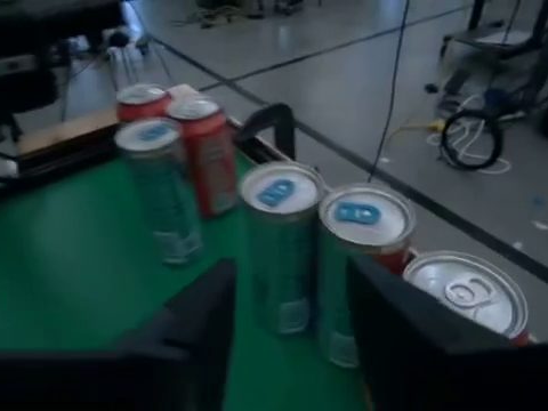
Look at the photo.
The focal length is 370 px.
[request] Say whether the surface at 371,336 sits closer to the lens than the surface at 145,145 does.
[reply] Yep.
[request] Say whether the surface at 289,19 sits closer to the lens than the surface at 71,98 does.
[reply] Nope.
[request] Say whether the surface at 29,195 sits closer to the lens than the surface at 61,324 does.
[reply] Nope.
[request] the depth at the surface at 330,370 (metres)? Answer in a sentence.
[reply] The depth is 0.282 m.
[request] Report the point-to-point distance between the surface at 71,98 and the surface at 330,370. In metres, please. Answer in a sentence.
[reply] It's about 3.310 m.
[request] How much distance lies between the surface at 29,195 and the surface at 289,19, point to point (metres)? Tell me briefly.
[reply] Around 4.260 m.
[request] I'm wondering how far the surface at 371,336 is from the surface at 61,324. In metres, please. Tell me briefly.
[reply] Close to 0.324 m.
